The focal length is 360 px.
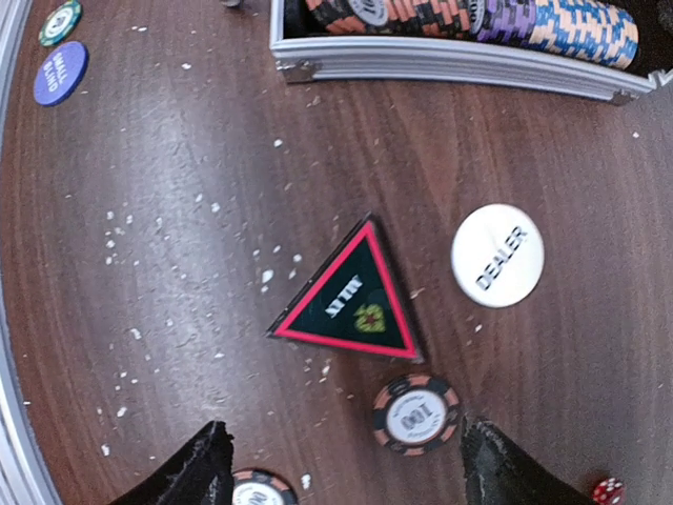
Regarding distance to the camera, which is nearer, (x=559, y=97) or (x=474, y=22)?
(x=474, y=22)

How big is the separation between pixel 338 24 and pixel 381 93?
0.041 metres

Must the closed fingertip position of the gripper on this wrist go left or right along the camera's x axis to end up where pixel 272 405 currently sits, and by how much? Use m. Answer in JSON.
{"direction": "left", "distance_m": 0.034}

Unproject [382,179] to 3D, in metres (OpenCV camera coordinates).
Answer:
(0.018, -0.032, 0.159)

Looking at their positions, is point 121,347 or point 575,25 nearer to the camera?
point 575,25

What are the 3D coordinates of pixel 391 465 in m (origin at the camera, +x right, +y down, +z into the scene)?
(0.024, 0.105, 0.151)

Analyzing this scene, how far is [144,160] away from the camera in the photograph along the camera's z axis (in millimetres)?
159

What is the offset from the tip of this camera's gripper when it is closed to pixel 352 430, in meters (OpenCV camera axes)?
(0.004, 0.030, 0.060)

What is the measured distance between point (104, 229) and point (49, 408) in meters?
0.121

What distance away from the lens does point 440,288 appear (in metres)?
0.156

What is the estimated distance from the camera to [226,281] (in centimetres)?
15.6

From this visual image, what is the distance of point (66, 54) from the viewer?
160 mm

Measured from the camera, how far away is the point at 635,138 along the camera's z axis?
161 millimetres

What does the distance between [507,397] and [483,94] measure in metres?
0.153

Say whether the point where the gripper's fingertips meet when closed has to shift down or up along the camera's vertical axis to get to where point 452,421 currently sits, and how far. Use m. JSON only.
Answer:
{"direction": "down", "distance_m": 0.024}

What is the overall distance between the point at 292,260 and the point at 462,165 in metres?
0.090

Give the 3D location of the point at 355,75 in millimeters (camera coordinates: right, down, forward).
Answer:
(7, -83, 155)

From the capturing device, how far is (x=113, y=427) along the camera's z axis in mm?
152

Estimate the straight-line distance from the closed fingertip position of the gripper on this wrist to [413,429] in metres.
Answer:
0.068

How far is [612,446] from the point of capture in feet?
0.493

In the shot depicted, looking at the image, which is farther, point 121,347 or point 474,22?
point 121,347

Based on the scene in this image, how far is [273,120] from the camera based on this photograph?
160 millimetres

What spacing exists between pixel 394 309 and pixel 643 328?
157mm

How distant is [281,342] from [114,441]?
0.392ft

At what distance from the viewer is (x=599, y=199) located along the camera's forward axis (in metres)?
0.158
